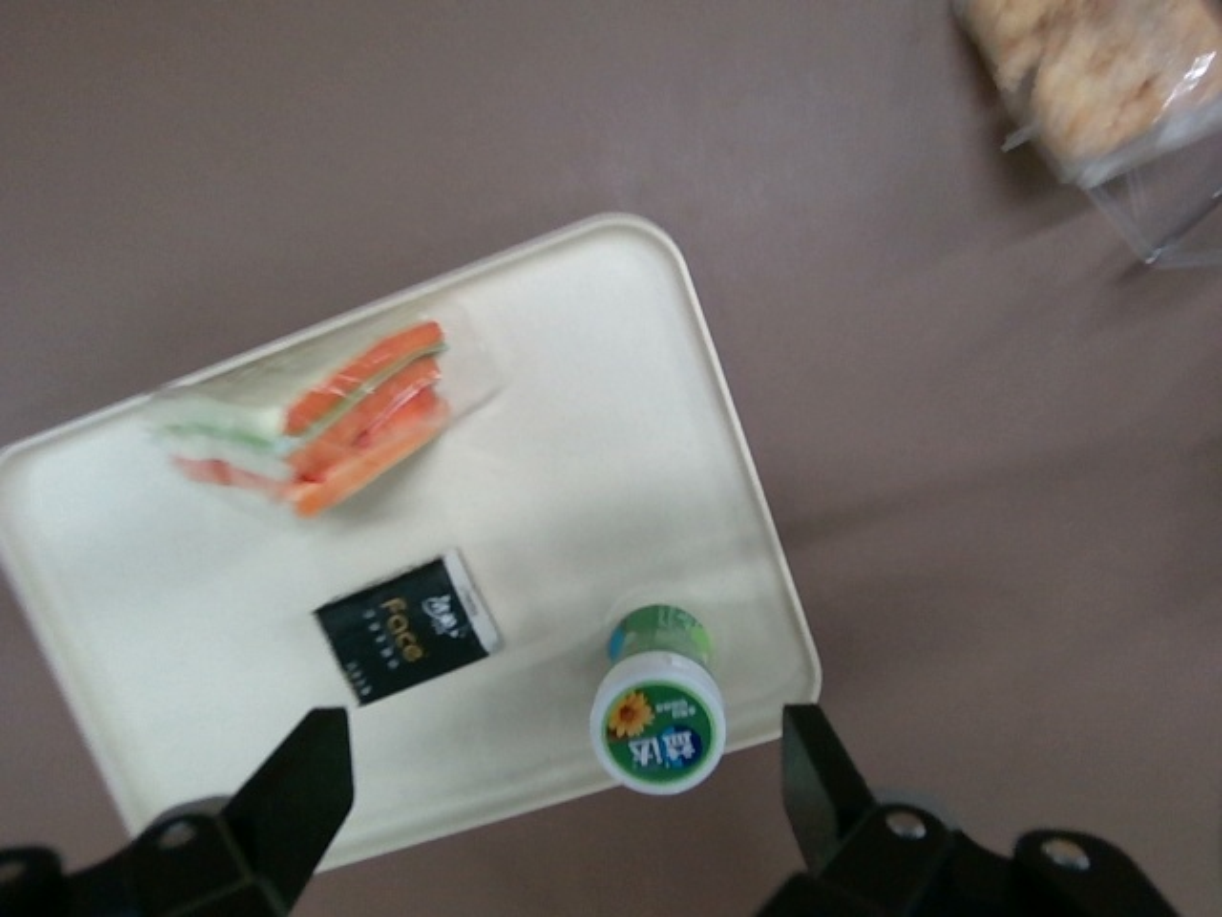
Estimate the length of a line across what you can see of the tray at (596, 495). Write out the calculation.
Actual size ≈ 38.7 cm
Edges: (64, 687), (748, 456)
Apparent size = sqrt((748 - 64)^2 + (687 - 456)^2) = 722 px
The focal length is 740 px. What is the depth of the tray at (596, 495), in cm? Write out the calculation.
Distance = focal length * actual size / apparent size = 740 * 38.7 / 722 = 39.7 cm
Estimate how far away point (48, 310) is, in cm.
37.3
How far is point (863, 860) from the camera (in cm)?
8.9
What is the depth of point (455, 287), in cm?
35.6
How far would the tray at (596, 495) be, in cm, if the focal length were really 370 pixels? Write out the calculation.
Distance = focal length * actual size / apparent size = 370 * 38.7 / 722 = 19.8 cm
